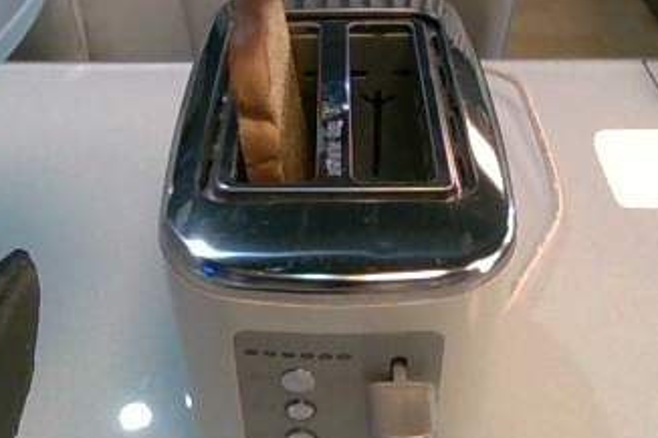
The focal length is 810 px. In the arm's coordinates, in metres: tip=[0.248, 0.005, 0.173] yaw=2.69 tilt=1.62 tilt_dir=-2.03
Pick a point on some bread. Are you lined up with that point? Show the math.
Bread: at (259, 87)
Where the gripper would land, going straight down: below the image
Gap right in the image ~ -0.029 m
Gap up in the image ~ 0.250 m
Image right, in the arm's axes = (cos(yaw), sin(yaw)) = (cos(2.69), sin(2.69)) = (-0.900, 0.436)
Image up, in the arm's axes = (-sin(yaw), cos(yaw)) = (-0.436, -0.900)
Move = gap right * image right + gap up * image up = -0.029 * (-0.900, 0.436) + 0.250 * (-0.436, -0.900) = (-0.083, -0.238) m
Goal = tip + move = (0.248, 0.005) + (-0.083, -0.238) = (0.165, -0.233) m
Distance to move = sqrt((-0.083)**2 + (-0.238)**2) = 0.252 m
Lined up (within 0.02 m)? 0.252 >= 0.02, so no
